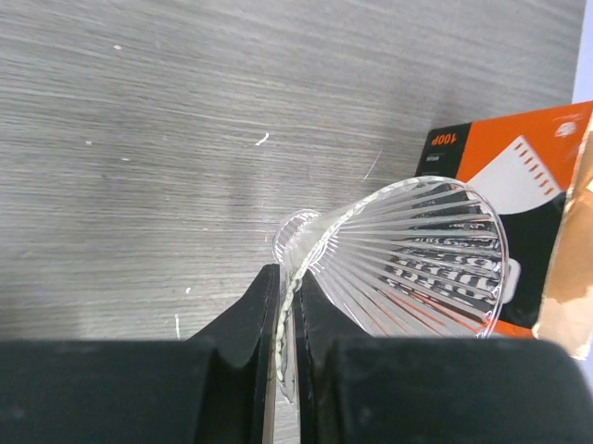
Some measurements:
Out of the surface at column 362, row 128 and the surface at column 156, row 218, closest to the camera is the surface at column 156, row 218.
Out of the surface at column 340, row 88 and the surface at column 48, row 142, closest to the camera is the surface at column 48, row 142.
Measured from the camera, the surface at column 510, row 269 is 23.0 centimeters away.
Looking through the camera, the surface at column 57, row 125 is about 22.2 centimeters away.
